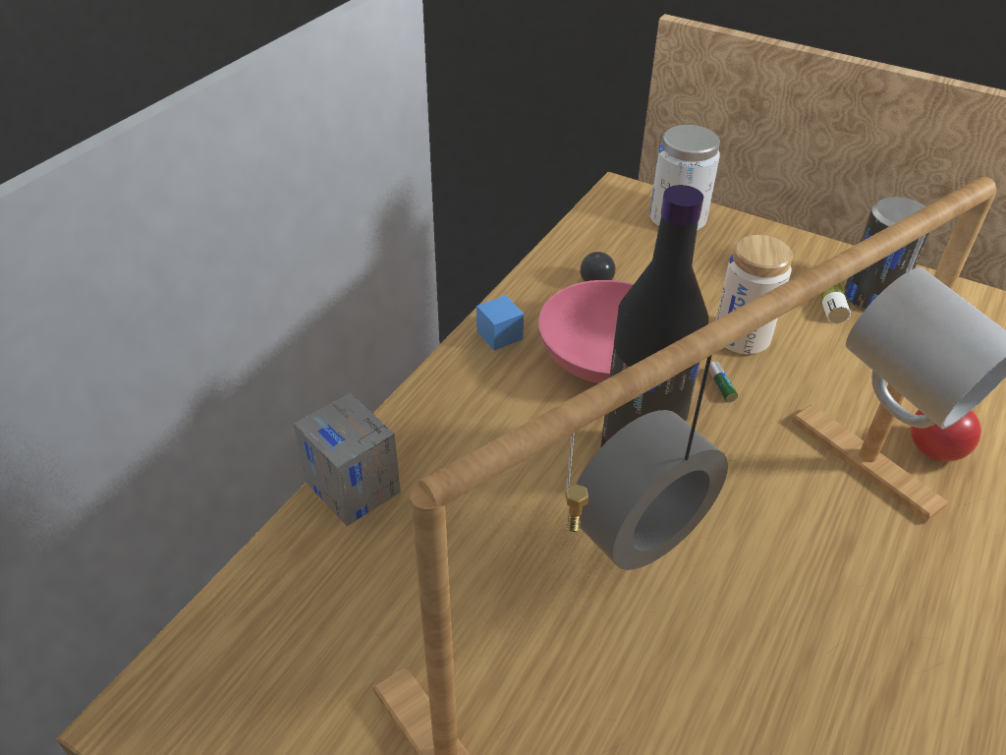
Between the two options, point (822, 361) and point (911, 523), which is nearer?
point (911, 523)

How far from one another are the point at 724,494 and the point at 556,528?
0.547ft

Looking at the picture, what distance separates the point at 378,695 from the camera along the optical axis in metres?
0.691

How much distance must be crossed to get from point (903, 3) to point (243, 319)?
138.67 inches

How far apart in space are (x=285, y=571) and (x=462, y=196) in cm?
193.3

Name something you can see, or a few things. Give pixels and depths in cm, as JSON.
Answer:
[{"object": "bolt", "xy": [576, 503], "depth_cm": 53.1}, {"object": "jar", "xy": [752, 280], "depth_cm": 92.6}]

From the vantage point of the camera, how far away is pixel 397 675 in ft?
2.300

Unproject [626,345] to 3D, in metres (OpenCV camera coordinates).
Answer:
(0.103, -0.027, 0.751)

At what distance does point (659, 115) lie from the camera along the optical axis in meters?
1.362

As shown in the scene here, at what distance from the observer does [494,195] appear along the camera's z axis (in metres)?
2.593

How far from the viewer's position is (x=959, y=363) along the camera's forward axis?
2.070ft

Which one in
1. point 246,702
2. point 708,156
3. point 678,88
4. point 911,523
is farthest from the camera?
point 678,88

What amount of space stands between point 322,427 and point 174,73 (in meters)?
2.783

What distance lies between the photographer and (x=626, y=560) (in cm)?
65.5

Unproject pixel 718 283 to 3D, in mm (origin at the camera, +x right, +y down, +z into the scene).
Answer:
(263, -114, 1092)

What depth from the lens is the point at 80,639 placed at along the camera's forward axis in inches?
44.67

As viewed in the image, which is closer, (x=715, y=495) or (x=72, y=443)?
(x=715, y=495)

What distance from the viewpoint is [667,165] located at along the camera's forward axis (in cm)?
111.0
